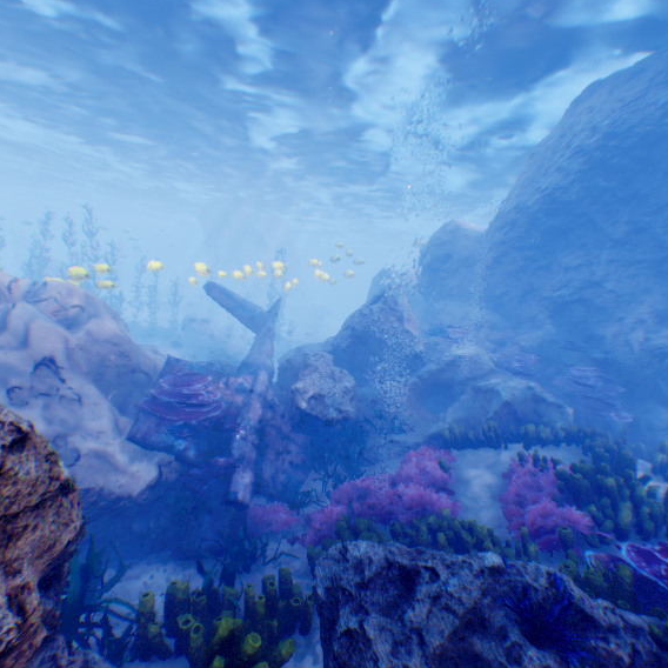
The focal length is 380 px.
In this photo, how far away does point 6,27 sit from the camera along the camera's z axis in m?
14.3

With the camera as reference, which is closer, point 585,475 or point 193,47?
point 585,475

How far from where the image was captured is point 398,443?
10.6 meters

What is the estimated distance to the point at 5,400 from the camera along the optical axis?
6.29 m

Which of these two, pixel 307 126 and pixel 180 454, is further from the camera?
pixel 307 126

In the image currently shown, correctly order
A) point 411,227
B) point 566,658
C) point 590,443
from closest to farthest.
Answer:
point 566,658
point 590,443
point 411,227

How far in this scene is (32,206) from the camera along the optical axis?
63.3 metres

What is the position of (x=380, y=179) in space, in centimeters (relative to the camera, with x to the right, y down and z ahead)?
(327, -1080, 2694)

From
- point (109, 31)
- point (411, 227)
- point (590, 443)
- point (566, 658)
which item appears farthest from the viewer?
point (411, 227)

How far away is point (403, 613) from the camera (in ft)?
9.78

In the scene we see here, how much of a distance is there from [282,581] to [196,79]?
18698 millimetres

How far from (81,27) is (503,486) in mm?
19467

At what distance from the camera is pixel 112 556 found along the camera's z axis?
7.61m

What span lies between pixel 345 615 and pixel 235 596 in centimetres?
206

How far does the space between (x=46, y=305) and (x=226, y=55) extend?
1128 cm

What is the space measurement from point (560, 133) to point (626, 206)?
3564 mm

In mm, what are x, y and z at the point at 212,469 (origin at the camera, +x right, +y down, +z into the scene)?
(-2654, 2977, 8101)

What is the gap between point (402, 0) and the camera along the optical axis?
10.8 meters

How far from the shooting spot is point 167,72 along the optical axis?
16.0m

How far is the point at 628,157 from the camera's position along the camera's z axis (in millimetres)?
12009

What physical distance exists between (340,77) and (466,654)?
1720 centimetres

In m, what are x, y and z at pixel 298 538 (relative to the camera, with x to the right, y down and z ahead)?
(-0.68, 3.90, 7.01)

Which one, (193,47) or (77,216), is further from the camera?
(77,216)
